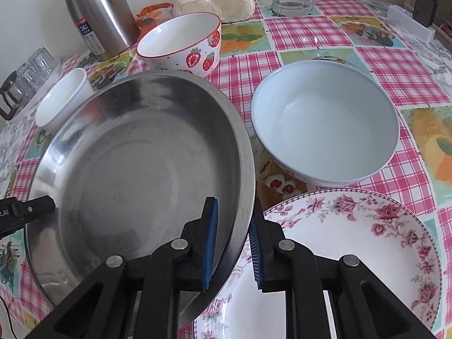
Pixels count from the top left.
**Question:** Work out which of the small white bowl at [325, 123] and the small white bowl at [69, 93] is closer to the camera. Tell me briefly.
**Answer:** The small white bowl at [325, 123] is nearer.

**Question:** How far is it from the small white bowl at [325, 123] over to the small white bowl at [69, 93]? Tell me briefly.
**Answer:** About 0.379 metres.

